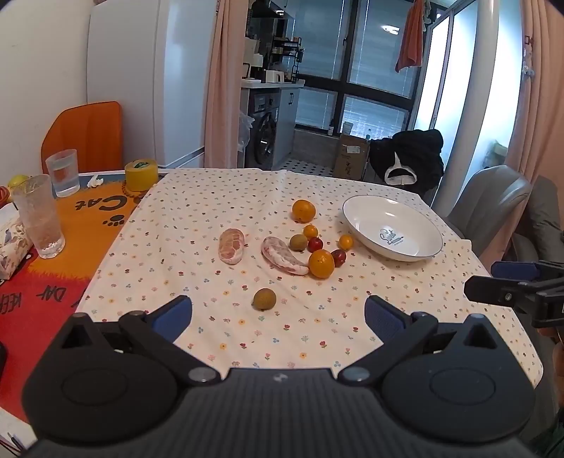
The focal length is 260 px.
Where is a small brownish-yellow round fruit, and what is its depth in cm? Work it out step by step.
Location: (265, 298)
Edges: (253, 299), (276, 299)
Span in pixels = 276 - 253 = 23 px
Real span ~ 2.8 cm
Distance from the camera = focal length * real span / span in pixels = 260 * 2.8 / 23 = 31.7 cm
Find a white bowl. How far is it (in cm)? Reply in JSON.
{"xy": [388, 226], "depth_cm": 51.5}
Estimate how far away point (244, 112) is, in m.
1.633
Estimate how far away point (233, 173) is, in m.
0.647
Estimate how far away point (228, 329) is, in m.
0.283
